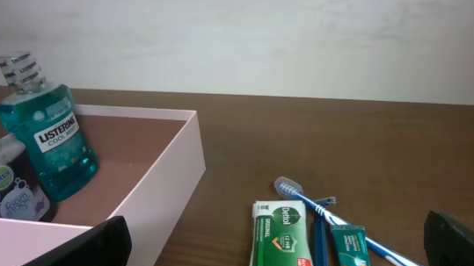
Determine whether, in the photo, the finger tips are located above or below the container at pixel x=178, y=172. below
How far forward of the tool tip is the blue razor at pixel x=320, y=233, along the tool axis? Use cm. 14.6
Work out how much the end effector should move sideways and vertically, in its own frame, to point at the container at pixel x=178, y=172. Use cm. left 9.9, then down 10.5
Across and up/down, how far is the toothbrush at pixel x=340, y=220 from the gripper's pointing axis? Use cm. right 7.7, then down 14.2
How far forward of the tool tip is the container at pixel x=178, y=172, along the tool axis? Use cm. 19.3
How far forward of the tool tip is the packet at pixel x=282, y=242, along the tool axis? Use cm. 11.8
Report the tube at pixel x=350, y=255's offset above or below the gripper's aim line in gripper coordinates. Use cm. down 14.1
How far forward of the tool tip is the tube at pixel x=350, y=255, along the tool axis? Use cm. 11.3
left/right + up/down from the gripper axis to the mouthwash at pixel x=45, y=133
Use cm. left 24.9, then down 6.6
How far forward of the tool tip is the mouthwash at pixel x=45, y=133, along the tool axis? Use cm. 21.1
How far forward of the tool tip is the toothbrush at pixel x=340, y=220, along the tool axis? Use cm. 16.0
